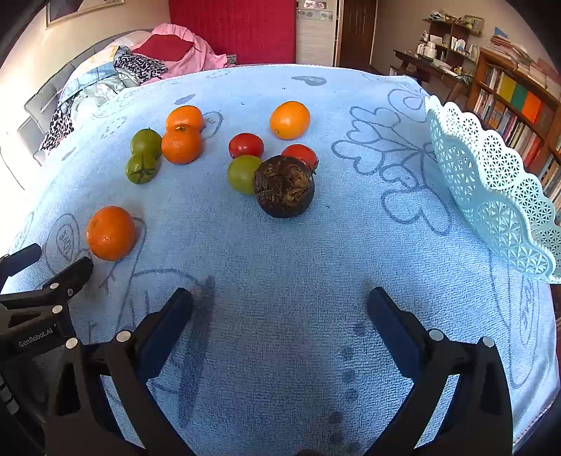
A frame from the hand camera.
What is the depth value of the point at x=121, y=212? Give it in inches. Roughly 4.6in.
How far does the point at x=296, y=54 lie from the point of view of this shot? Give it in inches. Roughly 86.4in.
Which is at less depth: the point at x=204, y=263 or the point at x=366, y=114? The point at x=204, y=263.
